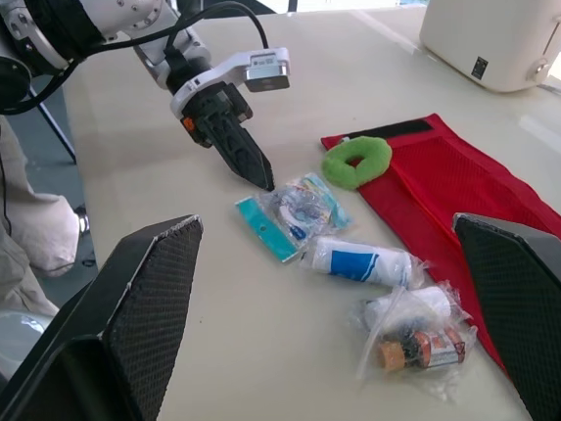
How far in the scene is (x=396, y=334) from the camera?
29.9cm

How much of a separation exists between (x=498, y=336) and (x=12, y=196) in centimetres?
106.3

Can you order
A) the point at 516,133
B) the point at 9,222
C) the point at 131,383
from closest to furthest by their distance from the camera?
the point at 131,383
the point at 516,133
the point at 9,222

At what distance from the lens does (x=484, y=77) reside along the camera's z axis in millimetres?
612

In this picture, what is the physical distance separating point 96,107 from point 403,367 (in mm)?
473

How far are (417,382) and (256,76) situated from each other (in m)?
0.304

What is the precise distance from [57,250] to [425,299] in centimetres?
105.5

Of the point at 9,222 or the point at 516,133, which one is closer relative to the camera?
the point at 516,133

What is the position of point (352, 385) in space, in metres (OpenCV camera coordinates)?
(0.053, 0.127, 0.277)

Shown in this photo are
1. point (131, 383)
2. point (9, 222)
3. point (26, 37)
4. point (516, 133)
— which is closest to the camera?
point (131, 383)

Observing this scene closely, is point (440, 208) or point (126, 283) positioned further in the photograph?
point (440, 208)

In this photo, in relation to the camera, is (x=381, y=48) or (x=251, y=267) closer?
(x=251, y=267)

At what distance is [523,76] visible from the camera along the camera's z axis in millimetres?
588

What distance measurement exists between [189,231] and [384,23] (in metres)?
0.864

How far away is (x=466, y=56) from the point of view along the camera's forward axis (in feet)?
2.088

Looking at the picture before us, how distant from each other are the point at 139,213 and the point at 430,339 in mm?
286

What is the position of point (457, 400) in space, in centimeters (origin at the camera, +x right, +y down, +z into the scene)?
(12.9, 13.9, 27.5)

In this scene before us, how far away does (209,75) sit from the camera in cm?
37.9

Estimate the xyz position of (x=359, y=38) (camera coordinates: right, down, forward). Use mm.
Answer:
(156, -338, 741)

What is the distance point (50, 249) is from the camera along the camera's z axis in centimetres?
104.5

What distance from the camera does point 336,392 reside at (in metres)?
0.273

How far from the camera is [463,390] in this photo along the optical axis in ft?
0.920

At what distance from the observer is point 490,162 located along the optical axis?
0.468 m
